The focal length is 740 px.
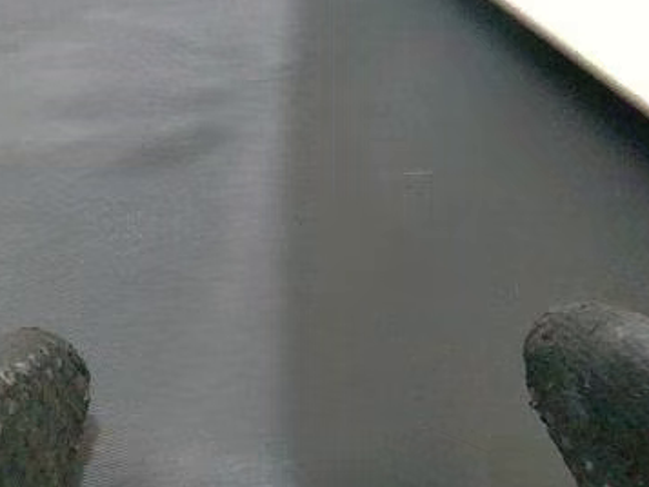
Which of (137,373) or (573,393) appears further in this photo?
(137,373)

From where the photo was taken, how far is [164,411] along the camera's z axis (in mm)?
122

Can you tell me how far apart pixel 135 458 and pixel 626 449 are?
0.071m

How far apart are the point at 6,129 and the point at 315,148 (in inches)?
2.78

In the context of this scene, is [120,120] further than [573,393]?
Yes

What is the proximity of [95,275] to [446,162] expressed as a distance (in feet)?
0.282

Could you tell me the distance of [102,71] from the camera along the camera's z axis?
18.3 centimetres

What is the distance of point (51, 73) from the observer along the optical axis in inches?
7.09

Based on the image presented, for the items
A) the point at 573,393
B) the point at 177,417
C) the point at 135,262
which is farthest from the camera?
the point at 135,262

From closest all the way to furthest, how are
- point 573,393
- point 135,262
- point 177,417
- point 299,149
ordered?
point 573,393 < point 177,417 < point 135,262 < point 299,149

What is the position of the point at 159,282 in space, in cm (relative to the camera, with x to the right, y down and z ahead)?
(-3.2, 0.8, 14.3)

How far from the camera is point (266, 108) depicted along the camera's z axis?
0.608ft

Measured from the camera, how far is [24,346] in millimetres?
84

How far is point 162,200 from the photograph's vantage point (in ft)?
0.520

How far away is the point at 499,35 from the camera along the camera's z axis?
215 millimetres

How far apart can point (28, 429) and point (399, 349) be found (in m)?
0.075

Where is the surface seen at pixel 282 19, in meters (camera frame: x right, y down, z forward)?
(-0.012, -0.063, 0.212)

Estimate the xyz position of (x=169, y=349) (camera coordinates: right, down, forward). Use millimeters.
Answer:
(-28, 19, 132)

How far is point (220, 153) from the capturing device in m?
0.171

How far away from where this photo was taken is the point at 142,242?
14.9cm

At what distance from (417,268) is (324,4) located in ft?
0.332

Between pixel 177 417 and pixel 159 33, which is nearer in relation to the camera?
pixel 177 417
